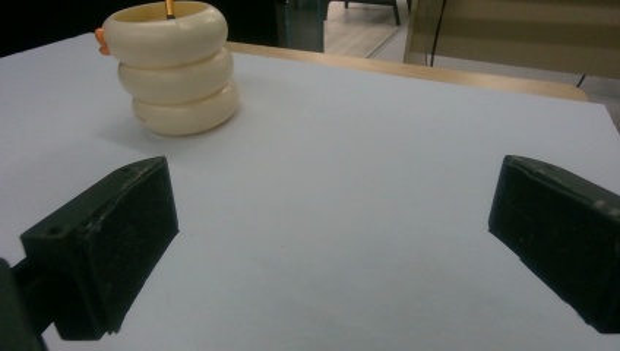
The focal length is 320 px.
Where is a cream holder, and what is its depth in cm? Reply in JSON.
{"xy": [171, 53], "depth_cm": 25.0}
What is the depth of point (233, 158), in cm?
26.8
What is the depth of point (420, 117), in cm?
31.1
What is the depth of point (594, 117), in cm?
30.2
